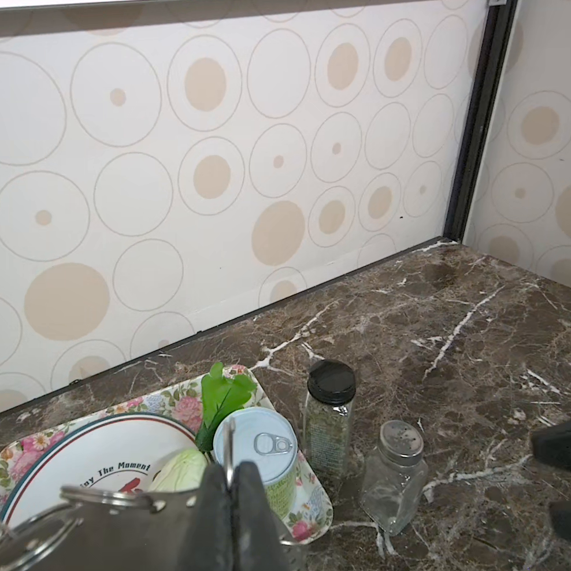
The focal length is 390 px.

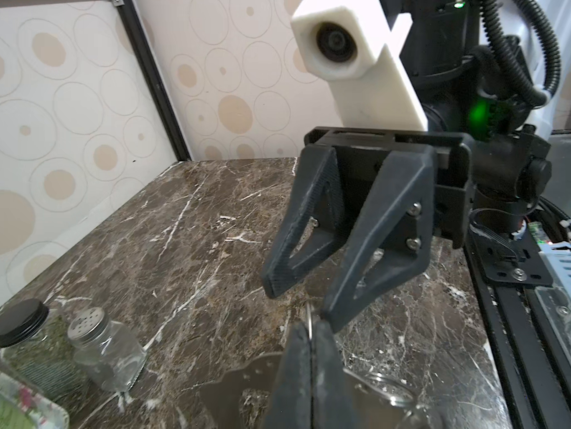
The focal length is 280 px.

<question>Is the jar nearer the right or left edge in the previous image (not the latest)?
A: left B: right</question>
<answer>B: right</answer>
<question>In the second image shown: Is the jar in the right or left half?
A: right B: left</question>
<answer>B: left</answer>
